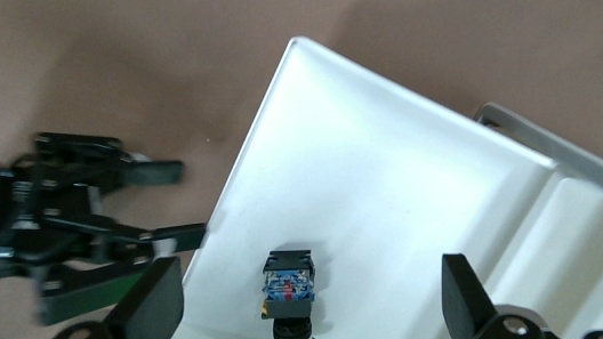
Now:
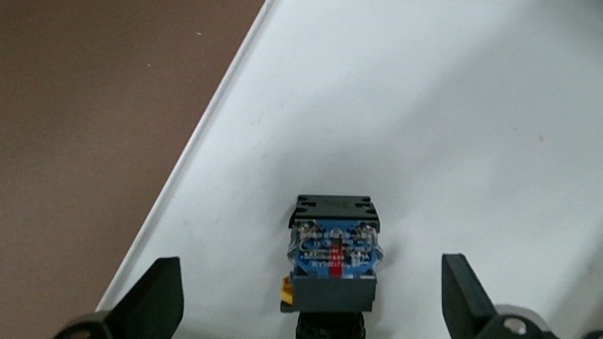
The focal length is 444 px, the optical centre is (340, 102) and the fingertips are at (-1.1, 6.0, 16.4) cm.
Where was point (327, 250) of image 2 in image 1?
[282, 286]
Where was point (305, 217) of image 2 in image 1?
[269, 269]
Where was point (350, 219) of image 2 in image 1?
[293, 269]
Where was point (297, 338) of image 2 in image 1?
[273, 332]
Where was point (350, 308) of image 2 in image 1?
[299, 315]
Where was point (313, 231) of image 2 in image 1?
[274, 276]
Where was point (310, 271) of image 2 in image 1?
[274, 297]
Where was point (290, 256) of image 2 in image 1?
[263, 290]
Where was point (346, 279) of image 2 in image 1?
[294, 300]
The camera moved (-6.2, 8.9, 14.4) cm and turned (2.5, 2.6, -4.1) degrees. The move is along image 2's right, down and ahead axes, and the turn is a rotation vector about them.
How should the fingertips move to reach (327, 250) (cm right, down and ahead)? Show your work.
In image 1: (282, 286)
Lens distortion: small
With the camera's turn undone = (282, 286) rotated by (-2.5, -2.6, 4.1) degrees = (246, 305)
Shift in x = 246 - 327 = -81 px
Pixels from centre = 246 - 340 = -94 px
Depth = (focal length * move right - pixels from centre * move ahead) / shift = (444 * (-6.2) - (-94) * 14.4) / (-81) = (-2752.8 - (-1353.6)) / (-81) = -1399.2 / (-81) = 17.3 cm
Right of the camera = (x - centre x) * depth / focal length = (327 - 340) * 17.3 / 444 = -0.5 cm
Down from the camera = (y - centre y) * depth / focal length = (250 - 102) * 17.3 / 444 = 5.8 cm
From the fingertips = (right, down, depth) - fingertips = (-0.5, 5.8, 17.3) - (-1.1, 6.0, 16.4) = (0.6, -0.2, 0.9) cm
If I closed now, would that point be between the fingertips? maybe
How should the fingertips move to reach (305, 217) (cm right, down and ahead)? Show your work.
In image 1: (269, 269)
Lens distortion: small
With the camera's turn undone = (269, 269) rotated by (-2.5, -2.6, 4.1) degrees = (234, 287)
Shift in x = 234 - 305 = -71 px
Pixels from centre = 234 - 340 = -106 px
Depth = (focal length * move right - pixels from centre * move ahead) / shift = (444 * (-6.2) - (-106) * 14.4) / (-71) = (-2752.8 - (-1526.4)) / (-71) = -1226.4 / (-71) = 17.3 cm
Right of the camera = (x - centre x) * depth / focal length = (305 - 340) * 17.3 / 444 = -1.4 cm
Down from the camera = (y - centre y) * depth / focal length = (217 - 102) * 17.3 / 444 = 4.5 cm
From the fingertips = (right, down, depth) - fingertips = (-1.4, 4.5, 17.3) - (-1.1, 6.0, 16.4) = (-0.3, -1.5, 0.9) cm
If I closed now, would that point be between the fingertips? maybe
